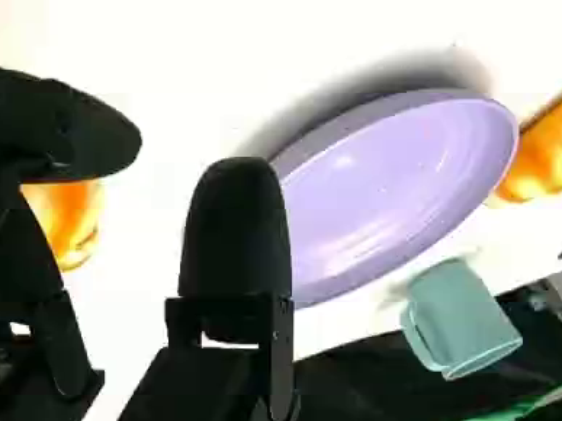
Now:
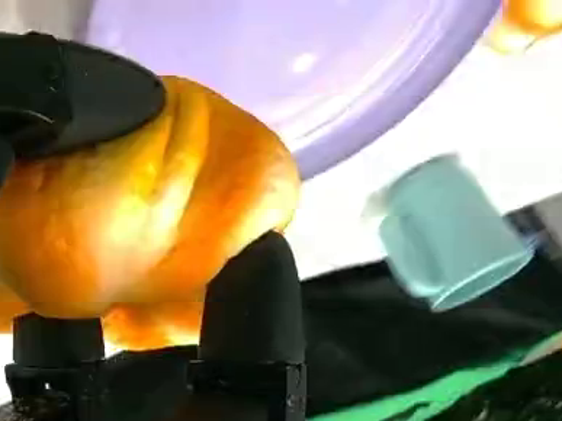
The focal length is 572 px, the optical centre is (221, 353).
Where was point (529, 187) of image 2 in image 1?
[527, 272]
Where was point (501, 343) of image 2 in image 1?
[511, 395]
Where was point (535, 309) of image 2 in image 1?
[542, 365]
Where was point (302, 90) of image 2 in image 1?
[350, 233]
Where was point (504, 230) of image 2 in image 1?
[503, 318]
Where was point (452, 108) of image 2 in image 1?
[460, 230]
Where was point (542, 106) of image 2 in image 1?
[532, 222]
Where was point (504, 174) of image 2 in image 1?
[508, 261]
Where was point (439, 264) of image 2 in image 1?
[448, 348]
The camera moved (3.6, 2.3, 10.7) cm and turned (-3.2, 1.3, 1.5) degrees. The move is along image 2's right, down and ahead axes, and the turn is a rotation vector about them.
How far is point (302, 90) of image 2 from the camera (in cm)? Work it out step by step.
Same point in image 1: (350, 233)
Lens distortion: small
With the camera's turn undone = (350, 233) rotated by (3.2, -1.3, -1.5) degrees = (334, 197)
Parallax in y = 197 − 90 = 107 px
Pixels from centre = 197 − 353 = -156 px
Depth = (focal length × move down − pixels from centre × move ahead) / parallax = (572 × 2.3 − (-156) × 10.7) / 107 = (1315.6 − (-1669.2)) / 107 = 2984.8 / 107 = 27.9 cm
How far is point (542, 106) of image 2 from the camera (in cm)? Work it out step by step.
Same point in image 1: (532, 222)
Lens distortion: small
With the camera's turn undone = (532, 222) rotated by (3.2, -1.3, -1.5) degrees = (516, 182)
Parallax in y = 182 − 106 = 76 px
Pixels from centre = 182 − 353 = -171 px
Depth = (focal length × move down − pixels from centre × move ahead) / parallax = (572 × 2.3 − (-171) × 10.7) / 76 = (1315.6 − (-1829.7)) / 76 = 3145.3 / 76 = 41.4 cm
